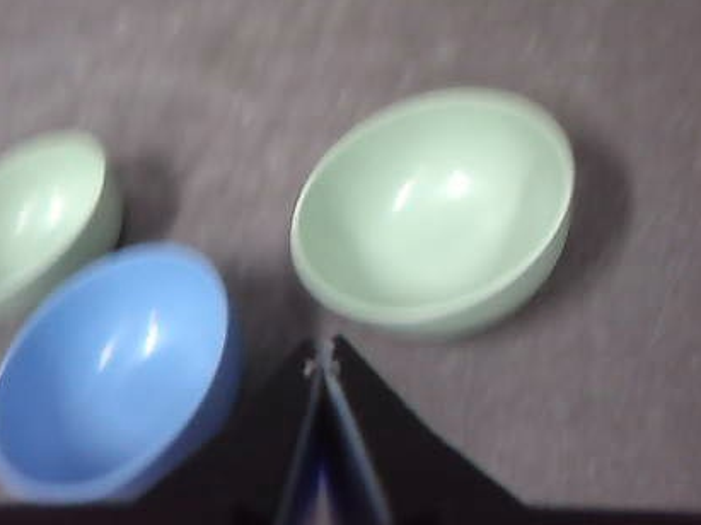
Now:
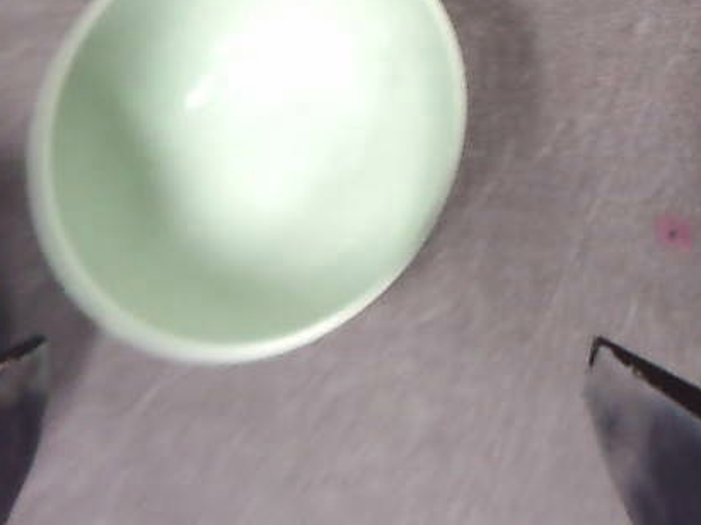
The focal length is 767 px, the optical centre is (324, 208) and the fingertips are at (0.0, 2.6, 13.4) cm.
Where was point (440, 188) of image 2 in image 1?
[556, 237]
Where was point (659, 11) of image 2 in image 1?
out of view
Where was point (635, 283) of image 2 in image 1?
out of view
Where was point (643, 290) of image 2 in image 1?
out of view
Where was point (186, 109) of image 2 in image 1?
[383, 222]
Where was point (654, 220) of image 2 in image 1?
out of view
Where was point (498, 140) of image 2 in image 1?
[605, 235]
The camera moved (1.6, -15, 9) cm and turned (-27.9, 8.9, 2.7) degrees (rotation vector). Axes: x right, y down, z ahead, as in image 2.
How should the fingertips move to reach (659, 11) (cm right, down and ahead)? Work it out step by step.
In image 1: out of view, so can't triangulate
Estimated depth: about 25.6 cm
Right of the camera = (x - centre x) * depth / focal length = (659 - 324) * 25.6 / 767 = 11.2 cm
Down from the camera = (y - centre y) * depth / focal length = (11 - 208) * 25.6 / 767 = -6.6 cm
From the fingertips = (right, down, depth) - fingertips = (11.2, -6.6, 25.6) - (0.0, 2.6, 13.4) = (11.2, -9.2, 12.2) cm
Would the fingertips close on that exact spot? no
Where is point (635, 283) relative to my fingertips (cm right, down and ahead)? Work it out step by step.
In image 1: out of view, so can't triangulate
Estimated depth: about 24.1 cm
Right of the camera = (x - centre x) * depth / focal length = (635 - 324) * 24.1 / 767 = 9.8 cm
Down from the camera = (y - centre y) * depth / focal length = (283 - 208) * 24.1 / 767 = 2.4 cm
From the fingertips = (right, down, depth) - fingertips = (9.8, 2.4, 24.1) - (0.0, 2.6, 13.4) = (9.8, -0.2, 10.7) cm
Would the fingertips close on that exact spot? no
